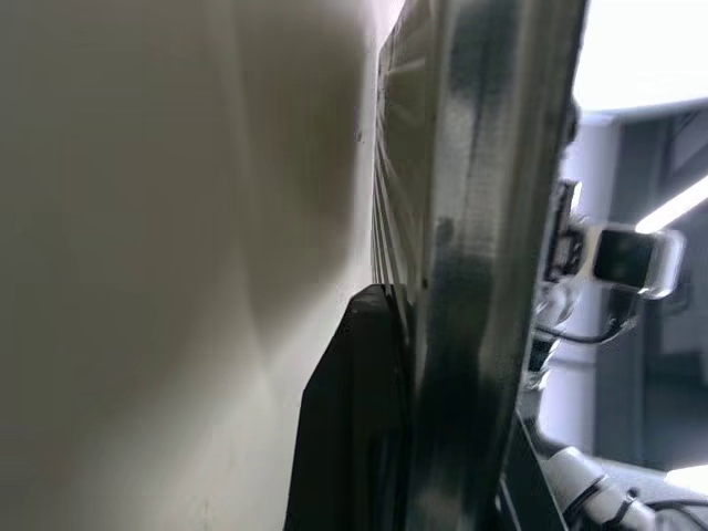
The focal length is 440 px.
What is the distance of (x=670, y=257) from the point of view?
0.286 m
